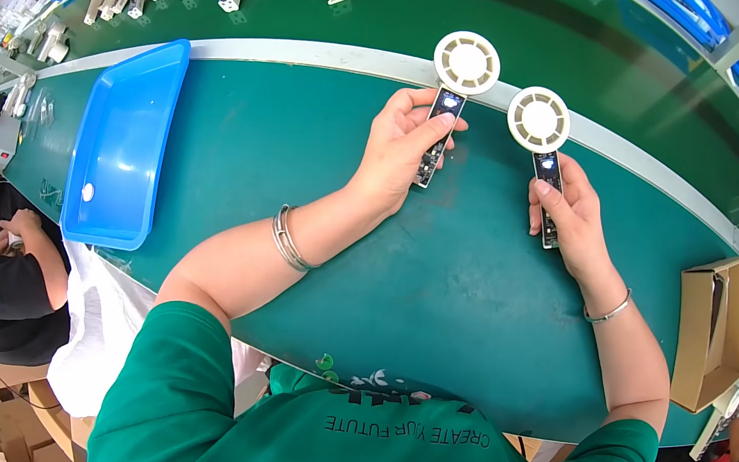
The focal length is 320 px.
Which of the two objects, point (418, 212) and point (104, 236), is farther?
point (104, 236)

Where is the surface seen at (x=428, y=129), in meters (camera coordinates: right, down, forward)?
(0.051, -0.086, 0.258)

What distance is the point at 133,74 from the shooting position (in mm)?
390

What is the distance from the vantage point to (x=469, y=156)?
1.078 ft

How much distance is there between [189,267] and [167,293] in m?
0.035

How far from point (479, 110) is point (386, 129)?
0.428 feet

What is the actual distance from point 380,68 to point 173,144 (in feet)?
0.991

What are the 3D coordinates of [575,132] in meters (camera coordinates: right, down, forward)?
(0.250, -0.117, 0.307)

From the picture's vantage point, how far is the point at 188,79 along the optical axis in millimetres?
391

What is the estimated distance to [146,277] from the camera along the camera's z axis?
1.173 feet

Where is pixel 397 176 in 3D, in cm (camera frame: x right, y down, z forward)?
(2.4, -4.6, 26.6)

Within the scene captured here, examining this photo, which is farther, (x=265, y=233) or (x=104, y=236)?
(x=104, y=236)

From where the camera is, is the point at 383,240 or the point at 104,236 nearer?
the point at 383,240

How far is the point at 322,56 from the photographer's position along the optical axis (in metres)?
0.362

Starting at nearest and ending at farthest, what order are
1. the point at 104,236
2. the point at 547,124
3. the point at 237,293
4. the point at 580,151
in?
the point at 547,124 < the point at 237,293 < the point at 580,151 < the point at 104,236

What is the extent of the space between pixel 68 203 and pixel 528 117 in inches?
26.88

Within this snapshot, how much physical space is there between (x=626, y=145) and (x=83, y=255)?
3.003 feet

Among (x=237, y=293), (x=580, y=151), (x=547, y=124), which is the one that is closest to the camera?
(x=547, y=124)

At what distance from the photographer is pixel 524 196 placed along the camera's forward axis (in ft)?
1.035

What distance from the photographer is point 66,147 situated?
429 millimetres

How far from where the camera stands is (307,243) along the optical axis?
0.931 feet

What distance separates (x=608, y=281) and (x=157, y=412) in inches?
15.00

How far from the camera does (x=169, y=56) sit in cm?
36.5
